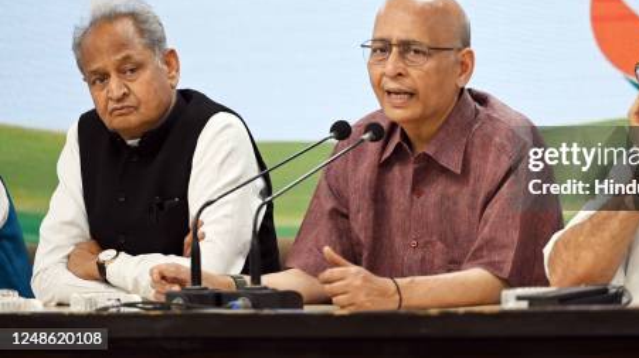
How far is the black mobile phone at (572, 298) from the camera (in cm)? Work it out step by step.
Edge pixels: (514, 298), (628, 295)
Real size across the line of sight ≈ 20.3 cm
Apparent size = √((628 − 514)² + (298 − 295)²) = 114 px
Focal length ≈ 2810 px
Depth = focal length × real size ÷ apparent size = 2810 × 20.3 ÷ 114 = 500.4 cm
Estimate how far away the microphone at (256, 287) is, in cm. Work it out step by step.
Edge pixels: (370, 122), (279, 309)
Real size across the line of sight ≈ 40.6 cm
Apparent size = √((370 − 279)² + (309 − 122)²) = 208 px
Depth = focal length × real size ÷ apparent size = 2810 × 40.6 ÷ 208 = 548.5 cm
